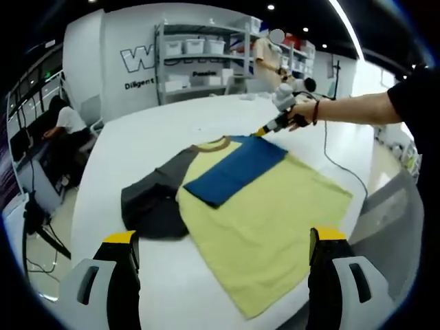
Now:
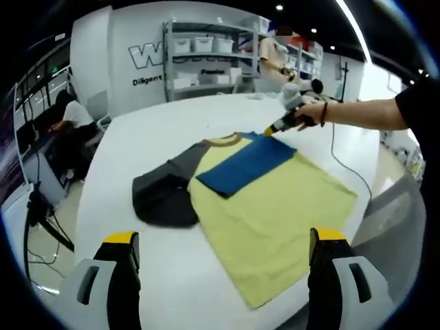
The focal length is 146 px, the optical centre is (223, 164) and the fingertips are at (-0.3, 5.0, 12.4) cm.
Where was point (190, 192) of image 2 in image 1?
[179, 202]
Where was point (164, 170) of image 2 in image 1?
[152, 180]
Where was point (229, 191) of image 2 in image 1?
[218, 201]
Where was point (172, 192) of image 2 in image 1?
[160, 203]
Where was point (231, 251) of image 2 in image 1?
[222, 261]
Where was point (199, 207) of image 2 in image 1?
[187, 217]
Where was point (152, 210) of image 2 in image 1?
[141, 222]
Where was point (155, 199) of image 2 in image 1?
[143, 210]
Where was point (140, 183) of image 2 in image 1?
[128, 193]
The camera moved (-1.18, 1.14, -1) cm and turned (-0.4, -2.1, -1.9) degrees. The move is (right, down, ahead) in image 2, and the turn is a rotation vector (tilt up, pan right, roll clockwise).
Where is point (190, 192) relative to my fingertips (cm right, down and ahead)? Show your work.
Match in image 1: (179, 202)
Lens distortion: small
Corrected for the turn = (179, 202) rotated by (0.4, 2.1, 1.9) degrees = (184, 199)
Shift in y = 199 - 192 = 7 px, too small to triangulate
Depth by eye ≈ 28.5 cm
Right of the camera = (x - centre x) × depth / focal length = (190 - 223) × 28.5 / 146 = -6.4 cm
Down from the camera = (y - centre y) × depth / focal length = (192 - 164) × 28.5 / 146 = 5.5 cm
Offset = (right, down, depth) - fingertips = (-6.4, 5.5, 28.5) - (-0.3, 5.0, 12.4) = (-6.1, 0.5, 16.1) cm
Would the fingertips close on that exact spot? no
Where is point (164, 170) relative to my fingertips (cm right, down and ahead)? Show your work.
Match in image 1: (152, 180)
Lens distortion: small
Corrected for the turn = (152, 180) rotated by (0.4, 2.1, 1.9) degrees = (158, 176)
Shift in x = 158 - 164 = -6 px, too small to triangulate
Depth by eye ≈ 33.7 cm
Right of the camera ≈ -14.2 cm
Down from the camera ≈ 1.5 cm
Offset = (right, down, depth) - fingertips = (-14.2, 1.5, 33.7) - (-0.3, 5.0, 12.4) = (-13.9, -3.5, 21.3) cm
Would the fingertips close on that exact spot? no
